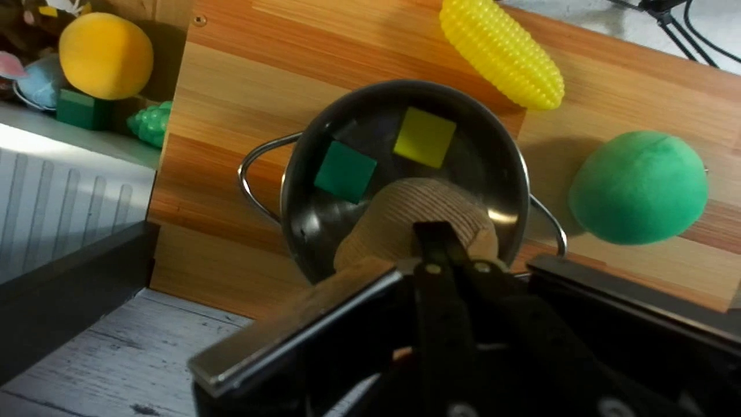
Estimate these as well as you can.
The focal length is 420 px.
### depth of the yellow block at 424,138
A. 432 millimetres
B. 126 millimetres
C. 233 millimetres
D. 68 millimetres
C.

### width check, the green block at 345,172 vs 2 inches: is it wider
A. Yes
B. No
B.

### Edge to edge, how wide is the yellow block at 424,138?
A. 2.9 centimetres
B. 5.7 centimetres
A.

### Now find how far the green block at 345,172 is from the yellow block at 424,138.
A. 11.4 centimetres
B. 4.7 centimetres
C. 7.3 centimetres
B.

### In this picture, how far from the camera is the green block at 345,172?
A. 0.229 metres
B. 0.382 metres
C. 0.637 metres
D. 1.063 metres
A.

